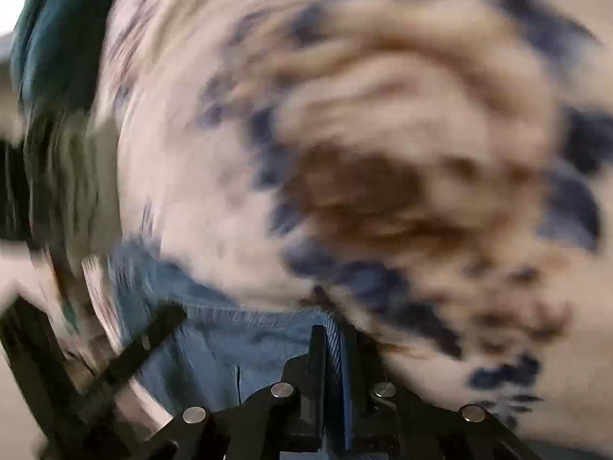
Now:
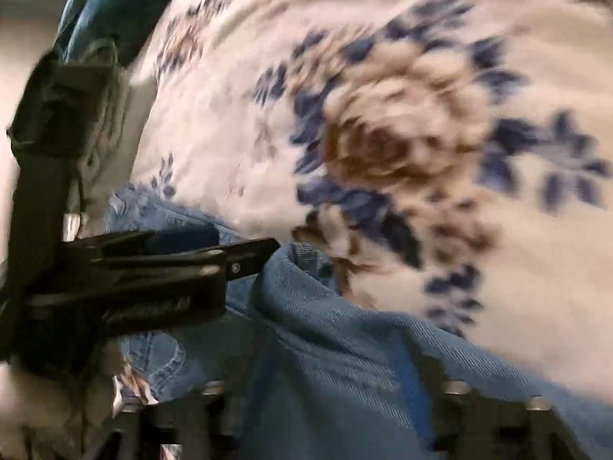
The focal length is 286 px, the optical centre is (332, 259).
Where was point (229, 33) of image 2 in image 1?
[160, 48]
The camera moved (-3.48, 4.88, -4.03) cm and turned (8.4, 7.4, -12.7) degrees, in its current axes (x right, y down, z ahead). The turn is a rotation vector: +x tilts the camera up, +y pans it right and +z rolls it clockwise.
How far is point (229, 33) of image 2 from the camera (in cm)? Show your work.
In image 1: (160, 48)
Lens distortion: too large to triangulate
Depth: about 26.5 cm
